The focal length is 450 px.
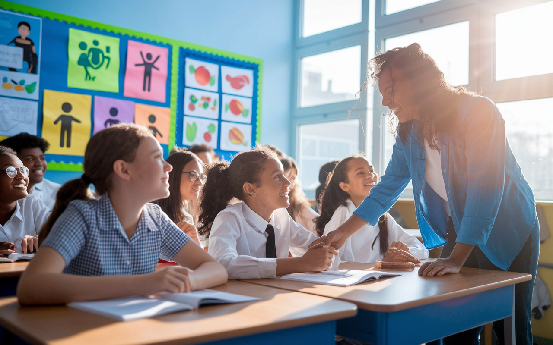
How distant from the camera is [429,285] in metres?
1.26

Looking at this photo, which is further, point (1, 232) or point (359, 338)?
point (1, 232)

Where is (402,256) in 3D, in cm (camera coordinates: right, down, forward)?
(49, 33, 174)

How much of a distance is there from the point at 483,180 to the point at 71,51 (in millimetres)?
3244

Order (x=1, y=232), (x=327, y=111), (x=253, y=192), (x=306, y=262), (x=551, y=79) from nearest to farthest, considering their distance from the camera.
(x=306, y=262)
(x=253, y=192)
(x=1, y=232)
(x=551, y=79)
(x=327, y=111)

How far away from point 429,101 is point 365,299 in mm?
795

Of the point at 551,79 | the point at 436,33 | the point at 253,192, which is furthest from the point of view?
the point at 436,33

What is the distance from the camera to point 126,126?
1230 mm

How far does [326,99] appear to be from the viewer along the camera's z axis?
4.76 m

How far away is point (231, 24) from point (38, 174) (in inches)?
93.6

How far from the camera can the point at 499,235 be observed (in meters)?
1.50

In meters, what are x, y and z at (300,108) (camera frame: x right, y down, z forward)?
(0.26, -0.69, 4.91)

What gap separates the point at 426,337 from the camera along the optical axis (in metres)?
1.14

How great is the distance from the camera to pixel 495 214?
138 centimetres

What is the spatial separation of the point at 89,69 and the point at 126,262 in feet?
9.44

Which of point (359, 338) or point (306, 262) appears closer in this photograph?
point (359, 338)

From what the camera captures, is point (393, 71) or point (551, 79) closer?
point (393, 71)

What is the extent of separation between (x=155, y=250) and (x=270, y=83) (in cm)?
371

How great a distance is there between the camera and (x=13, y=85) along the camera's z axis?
3.27 m

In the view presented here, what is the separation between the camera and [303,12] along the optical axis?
494 centimetres

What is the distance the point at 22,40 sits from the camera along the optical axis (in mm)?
3295

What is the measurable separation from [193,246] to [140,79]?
2902 mm

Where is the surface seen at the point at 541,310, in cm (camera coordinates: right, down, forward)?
(165, 86, 280)
